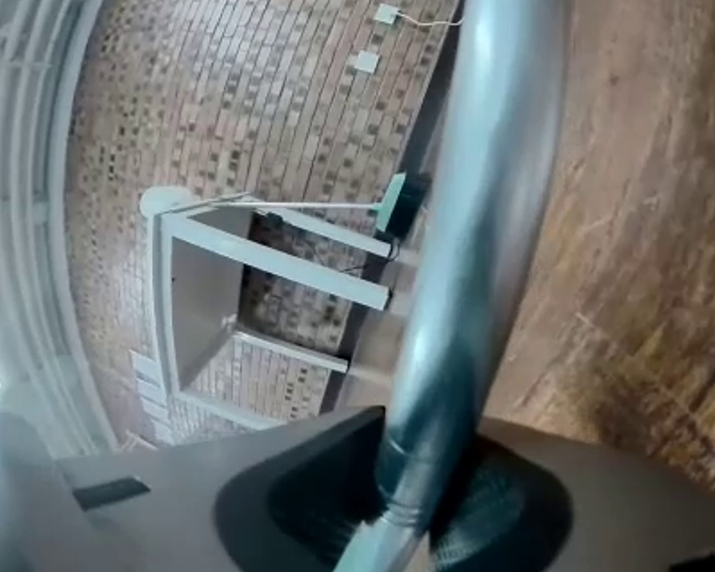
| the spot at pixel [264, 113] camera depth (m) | 1.1 |
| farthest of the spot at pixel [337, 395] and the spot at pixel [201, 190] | spot at pixel [337, 395] |
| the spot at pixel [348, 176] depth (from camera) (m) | 1.1 |
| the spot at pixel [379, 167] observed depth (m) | 1.1 |
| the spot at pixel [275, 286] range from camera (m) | 1.4 |
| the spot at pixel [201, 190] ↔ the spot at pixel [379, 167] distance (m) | 0.9 |
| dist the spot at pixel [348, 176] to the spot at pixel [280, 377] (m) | 1.2 |
